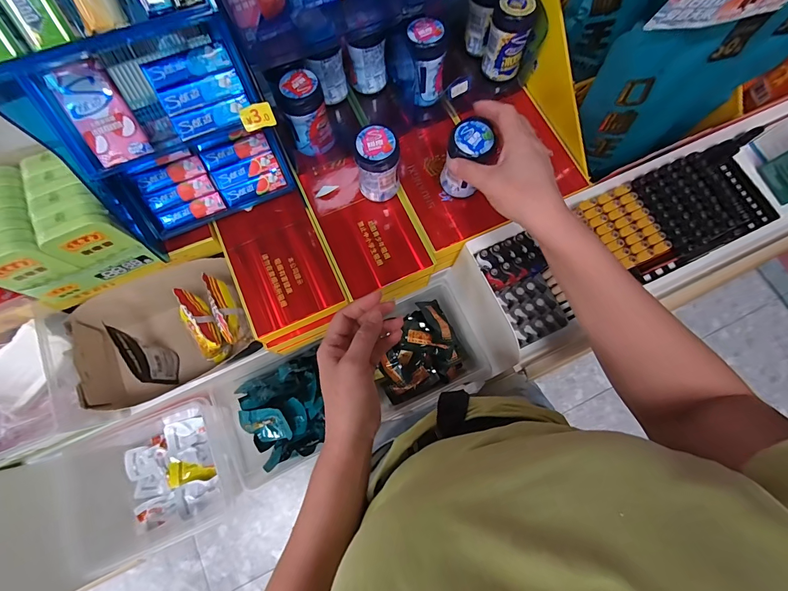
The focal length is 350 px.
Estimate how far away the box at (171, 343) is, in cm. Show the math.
Edges: (73, 364), (241, 304)
Actual size: about 22.8 cm
Size in pixels = sqrt((241 - 73)^2 + (364 - 304)^2) = 178 px
Depth = focal length * actual size / size in pixels = 350 * 22.8 / 178 = 44.8 cm
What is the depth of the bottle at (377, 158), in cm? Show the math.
Edges: (377, 124), (377, 202)
Actual size: about 8.8 cm
Size in pixels = 202 - 124 = 78 px
Depth = focal length * actual size / size in pixels = 350 * 8.8 / 78 = 39.5 cm
